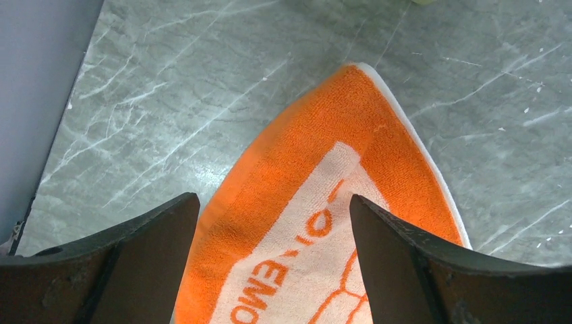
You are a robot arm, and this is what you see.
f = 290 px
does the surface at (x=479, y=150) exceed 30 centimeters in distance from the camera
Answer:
No.
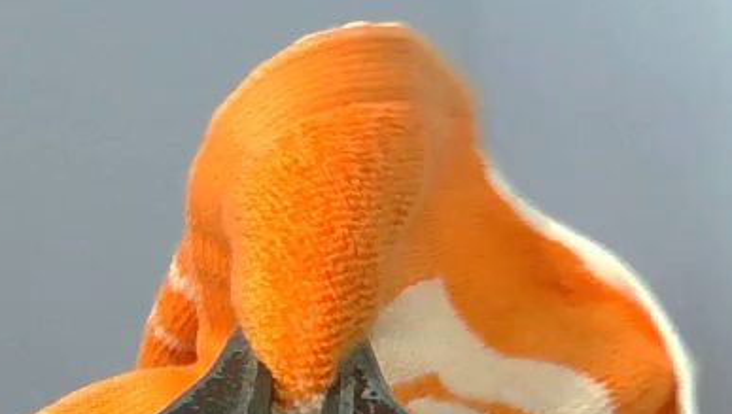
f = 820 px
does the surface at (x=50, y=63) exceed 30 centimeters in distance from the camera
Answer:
Yes.
